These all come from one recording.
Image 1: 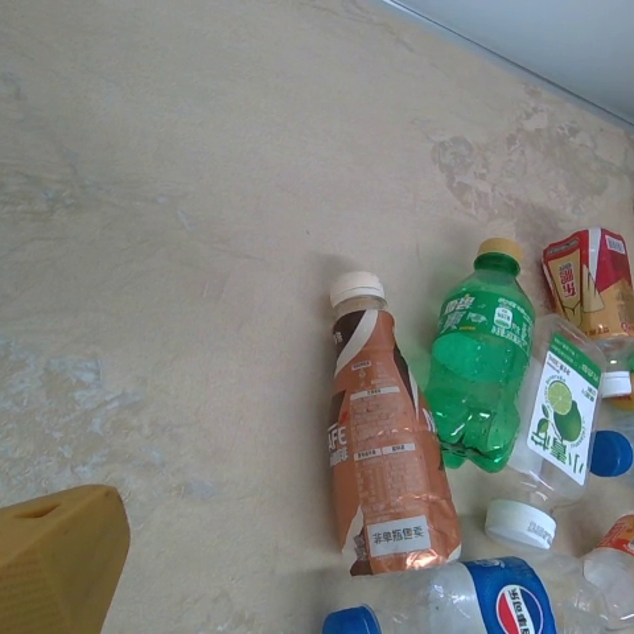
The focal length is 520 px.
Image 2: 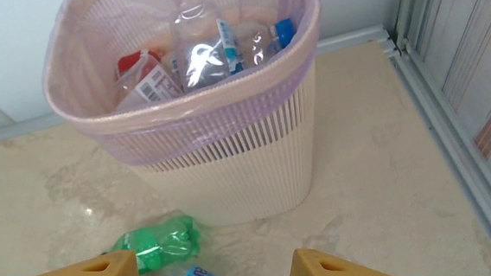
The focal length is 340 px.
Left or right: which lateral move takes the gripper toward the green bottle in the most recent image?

left

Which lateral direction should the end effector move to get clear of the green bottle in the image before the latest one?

left

